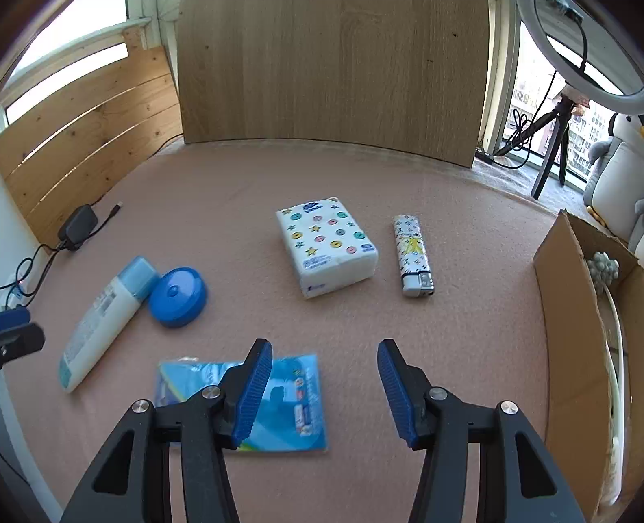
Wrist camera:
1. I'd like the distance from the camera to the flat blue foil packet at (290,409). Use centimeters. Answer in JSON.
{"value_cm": 11.8}
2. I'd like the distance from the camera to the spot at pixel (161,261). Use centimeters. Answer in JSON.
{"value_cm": 20.8}
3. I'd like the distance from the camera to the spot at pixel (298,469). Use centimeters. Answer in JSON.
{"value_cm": 9.8}
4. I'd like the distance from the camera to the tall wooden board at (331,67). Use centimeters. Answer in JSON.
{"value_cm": 29.2}
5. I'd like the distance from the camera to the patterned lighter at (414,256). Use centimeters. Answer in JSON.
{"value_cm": 18.1}
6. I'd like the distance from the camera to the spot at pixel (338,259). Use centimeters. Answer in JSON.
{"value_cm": 15.9}
